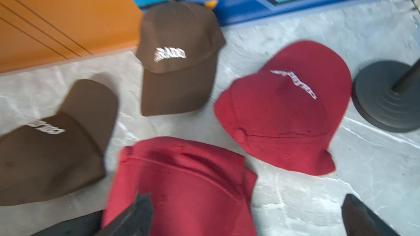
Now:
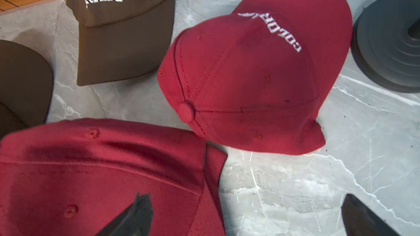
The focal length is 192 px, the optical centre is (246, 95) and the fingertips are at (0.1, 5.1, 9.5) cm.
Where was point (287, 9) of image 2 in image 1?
[304, 69]
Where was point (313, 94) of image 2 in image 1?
[325, 129]
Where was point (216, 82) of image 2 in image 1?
[261, 116]
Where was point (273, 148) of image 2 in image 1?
[298, 167]
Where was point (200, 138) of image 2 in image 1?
[242, 158]
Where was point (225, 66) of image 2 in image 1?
[268, 106]
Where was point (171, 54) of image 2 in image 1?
[228, 96]
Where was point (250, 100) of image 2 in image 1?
[284, 129]
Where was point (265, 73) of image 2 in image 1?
[293, 112]
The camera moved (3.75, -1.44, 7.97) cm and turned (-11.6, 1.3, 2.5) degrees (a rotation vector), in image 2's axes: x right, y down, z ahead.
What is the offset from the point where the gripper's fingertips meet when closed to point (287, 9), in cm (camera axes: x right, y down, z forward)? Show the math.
Same point in image 1: (304, 69)
Lens distortion: small, but non-square pixels can throw off triangulation
Estimated depth ≈ 23.7 cm
Right of the camera ≈ 5.1 cm
Down from the camera ≈ -9.9 cm
From the fingertips = (right, down, depth) - fingertips = (5.1, -9.9, 23.7) - (0.1, 5.1, 9.5) = (5.0, -15.0, 14.2) cm
Between the fingers? no
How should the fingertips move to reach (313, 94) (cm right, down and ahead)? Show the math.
Same point in image 1: (325, 129)
Lens distortion: small
With the camera's turn undone = (325, 129) rotated by (11.6, -1.3, -2.5) degrees = (319, 86)
Parallax in y = 86 - 94 = -8 px, too small to triangulate
Estimated depth ≈ 18.1 cm
Right of the camera = (x - centre x) * depth / focal length = (313 - 246) * 18.1 / 192 = 6.3 cm
Down from the camera = (y - centre y) * depth / focal length = (94 - 95) * 18.1 / 192 = -0.1 cm
From the fingertips = (right, down, depth) - fingertips = (6.3, -0.1, 18.1) - (0.1, 5.1, 9.5) = (6.2, -5.2, 8.6) cm
Between the fingers? no
